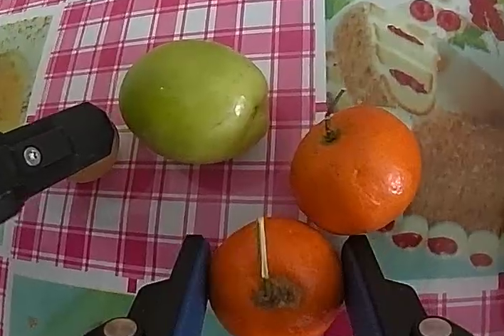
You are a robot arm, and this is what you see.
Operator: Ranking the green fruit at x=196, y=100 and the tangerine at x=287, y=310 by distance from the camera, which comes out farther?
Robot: the green fruit
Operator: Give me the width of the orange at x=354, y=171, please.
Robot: approximately 3.3 cm
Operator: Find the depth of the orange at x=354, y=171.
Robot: approximately 10.6 cm
